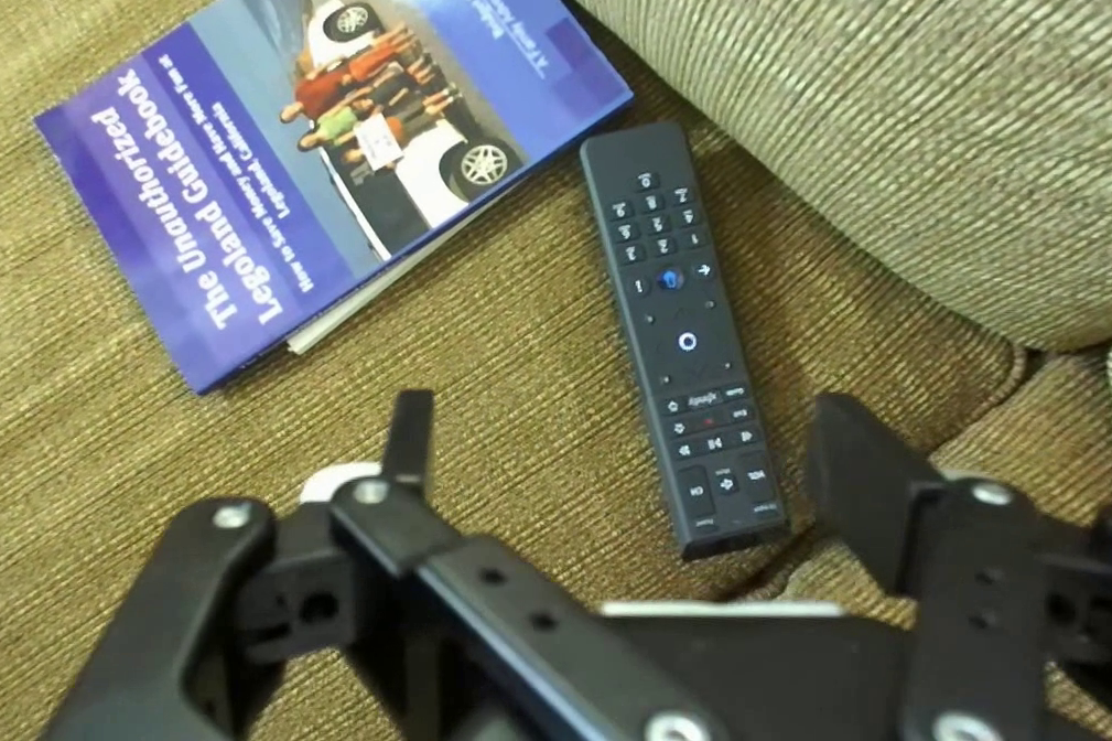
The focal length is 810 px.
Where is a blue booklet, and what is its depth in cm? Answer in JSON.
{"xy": [353, 99], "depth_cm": 36.2}
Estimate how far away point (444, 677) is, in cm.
10.1
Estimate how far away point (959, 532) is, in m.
0.104
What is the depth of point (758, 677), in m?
0.086
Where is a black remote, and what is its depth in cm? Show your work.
Location: (656, 235)
Edge pixels: (628, 129), (737, 548)
Apparent size = sqrt((737 - 628)^2 + (548 - 129)^2) = 433 px
Real size: about 17.8 cm
Distance = focal length * real size / apparent size = 810 * 17.8 / 433 = 33.3 cm
